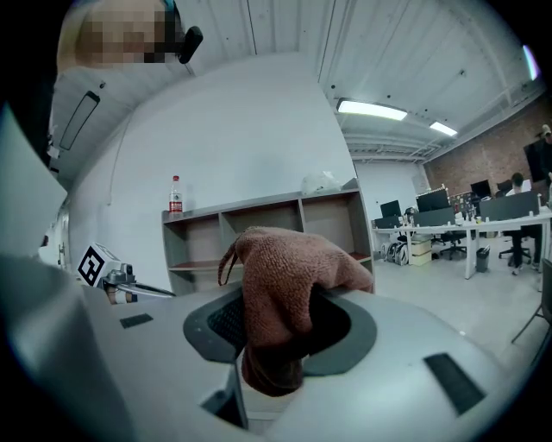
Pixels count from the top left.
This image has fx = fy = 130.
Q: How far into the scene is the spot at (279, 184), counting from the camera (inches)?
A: about 24.4 in
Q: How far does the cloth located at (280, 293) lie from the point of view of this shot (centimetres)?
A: about 7.3 cm
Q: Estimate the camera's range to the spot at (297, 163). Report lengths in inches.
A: about 24.8 in
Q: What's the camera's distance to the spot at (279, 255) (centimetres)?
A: about 7.9 cm
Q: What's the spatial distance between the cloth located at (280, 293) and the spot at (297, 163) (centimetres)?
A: about 64.9 cm
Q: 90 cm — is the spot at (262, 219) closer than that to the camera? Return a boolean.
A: true
